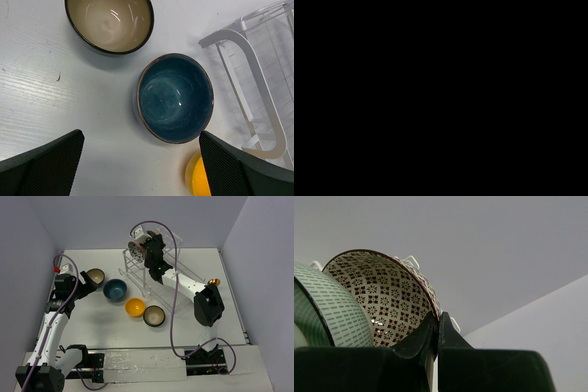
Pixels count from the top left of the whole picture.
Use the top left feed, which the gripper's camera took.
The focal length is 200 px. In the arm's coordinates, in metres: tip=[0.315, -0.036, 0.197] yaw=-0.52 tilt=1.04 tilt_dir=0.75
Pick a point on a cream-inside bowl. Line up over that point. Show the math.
Cream-inside bowl: at (109, 16)
Going straight down, the gripper lands at: (92, 129)
Gap right in the picture ≈ 0.018 m
Gap up in the picture ≈ 0.182 m
Picture right, in the arm's axes = (cos(yaw), sin(yaw)) = (cos(-0.52), sin(-0.52)) = (0.868, -0.497)
Picture up, in the arm's axes = (-sin(yaw), cos(yaw)) = (0.497, 0.868)
Move = gap right · picture right + gap up · picture up = 0.018 · (0.868, -0.497) + 0.182 · (0.497, 0.868) = (0.106, 0.149) m
Target = tip + move = (0.315, -0.036) + (0.106, 0.149) = (0.421, 0.113) m
Length of the move = √(0.106² + 0.149²) = 0.183 m
Lined up to begin with (within 0.02 m)? 0.183 ≥ 0.02, so no
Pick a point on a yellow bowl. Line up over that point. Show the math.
Yellow bowl: at (201, 183)
Going straight down, the gripper lands at: (92, 129)
Gap right in the picture ≈ 0.203 m
Gap up in the picture ≈ -0.101 m
Picture right, in the arm's axes = (cos(yaw), sin(yaw)) = (cos(-0.52), sin(-0.52)) = (0.868, -0.497)
Picture up, in the arm's axes = (-sin(yaw), cos(yaw)) = (0.497, 0.868)
Move = gap right · picture right + gap up · picture up = 0.203 · (0.868, -0.497) + (-0.101) · (0.497, 0.868) = (0.126, -0.189) m
Target = tip + move = (0.315, -0.036) + (0.126, -0.189) = (0.441, -0.225) m
Length of the move = √(0.126² + (-0.189)²) = 0.227 m
Lined up to begin with (within 0.02 m)? 0.227 ≥ 0.02, so no
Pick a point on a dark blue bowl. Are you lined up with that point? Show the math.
Dark blue bowl: at (175, 98)
Going straight down, the gripper lands at: (92, 129)
Gap right in the picture ≈ 0.148 m
Gap up in the picture ≈ 0.059 m
Picture right, in the arm's axes = (cos(yaw), sin(yaw)) = (cos(-0.52), sin(-0.52)) = (0.868, -0.497)
Picture up, in the arm's axes = (-sin(yaw), cos(yaw)) = (0.497, 0.868)
Move = gap right · picture right + gap up · picture up = 0.148 · (0.868, -0.497) + 0.059 · (0.497, 0.868) = (0.158, -0.022) m
Target = tip + move = (0.315, -0.036) + (0.158, -0.022) = (0.473, -0.058) m
Length of the move = √(0.158² + (-0.022)²) = 0.160 m
Lined up (within 0.02 m)? 0.160 ≥ 0.02, so no
